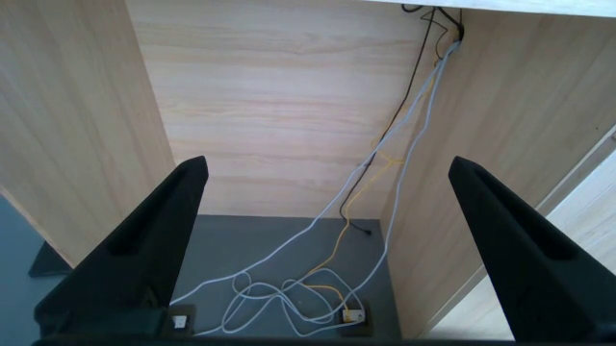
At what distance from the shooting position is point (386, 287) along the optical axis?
1101mm

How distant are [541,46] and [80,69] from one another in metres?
0.768

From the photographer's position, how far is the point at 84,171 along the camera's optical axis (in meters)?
0.608

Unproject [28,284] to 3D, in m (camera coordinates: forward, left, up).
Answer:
(1.051, 0.881, -0.318)

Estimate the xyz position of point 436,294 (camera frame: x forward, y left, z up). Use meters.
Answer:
(0.808, -0.316, -0.274)

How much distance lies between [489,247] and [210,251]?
113.3 cm

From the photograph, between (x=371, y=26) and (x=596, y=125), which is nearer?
(x=596, y=125)

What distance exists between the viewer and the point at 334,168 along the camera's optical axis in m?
1.074

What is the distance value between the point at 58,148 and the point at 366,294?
3.005 feet

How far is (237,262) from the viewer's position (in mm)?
1120

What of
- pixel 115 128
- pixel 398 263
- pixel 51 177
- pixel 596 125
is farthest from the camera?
pixel 398 263

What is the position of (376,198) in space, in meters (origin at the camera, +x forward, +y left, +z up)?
(1.171, -0.247, -0.057)

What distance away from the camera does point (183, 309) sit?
1021mm

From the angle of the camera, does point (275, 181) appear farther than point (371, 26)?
Yes

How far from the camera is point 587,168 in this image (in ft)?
1.392

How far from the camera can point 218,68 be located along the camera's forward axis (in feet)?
2.703

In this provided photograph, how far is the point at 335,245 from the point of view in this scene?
117.8cm

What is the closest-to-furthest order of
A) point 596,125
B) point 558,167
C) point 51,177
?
point 596,125 < point 558,167 < point 51,177

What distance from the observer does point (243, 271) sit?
1105 millimetres

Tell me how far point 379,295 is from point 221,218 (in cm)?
62.0

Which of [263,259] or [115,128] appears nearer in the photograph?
[115,128]

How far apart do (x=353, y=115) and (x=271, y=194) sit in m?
0.418

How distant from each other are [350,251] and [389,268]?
0.468 feet
